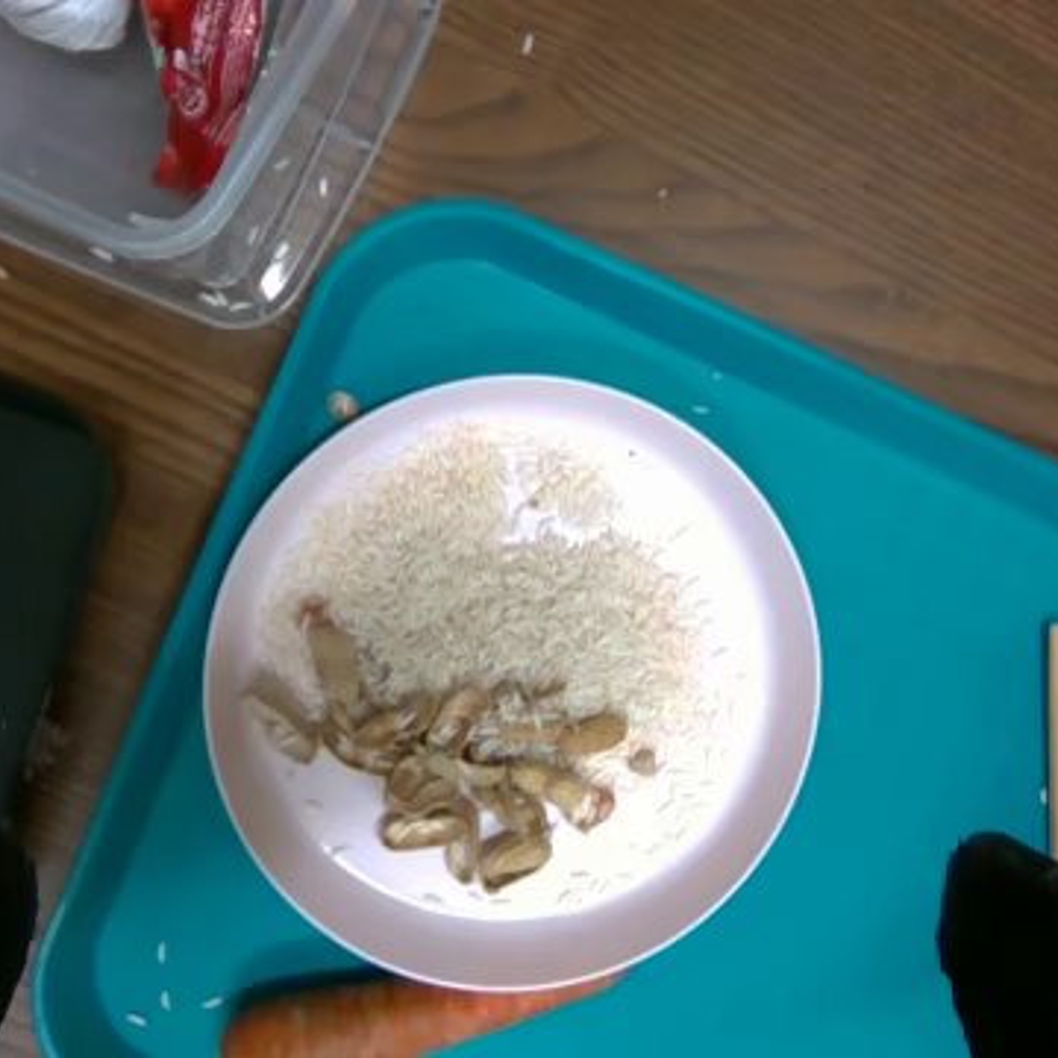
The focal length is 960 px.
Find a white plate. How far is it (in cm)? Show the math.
Position in the image: (380, 897)
Opposite edges: (207, 683), (818, 683)
Span in the image = 818 - 207 = 611 px
True span ≈ 18.7 cm
Depth = focal length × true span / span in the image = 960 × 18.7 / 611 = 29.4 cm
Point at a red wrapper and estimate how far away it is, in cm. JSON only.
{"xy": [216, 83], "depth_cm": 25.2}
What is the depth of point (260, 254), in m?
0.288
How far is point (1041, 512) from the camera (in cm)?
32.2
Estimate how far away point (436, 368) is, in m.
0.298
